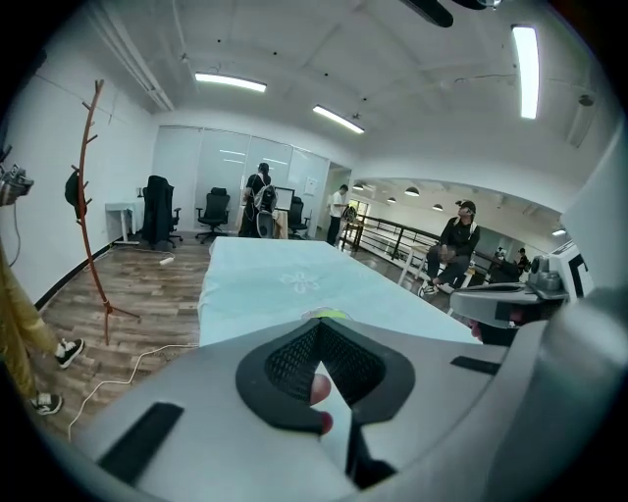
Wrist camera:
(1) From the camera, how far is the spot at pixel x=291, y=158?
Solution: 324.2 centimeters
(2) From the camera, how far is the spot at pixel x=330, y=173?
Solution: 440.1 centimeters
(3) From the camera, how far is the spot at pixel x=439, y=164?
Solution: 218.8 centimeters
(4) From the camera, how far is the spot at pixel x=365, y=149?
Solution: 377.9 centimeters
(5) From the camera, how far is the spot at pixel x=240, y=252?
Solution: 66.3 centimeters
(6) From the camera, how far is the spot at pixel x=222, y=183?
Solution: 271.0 centimeters
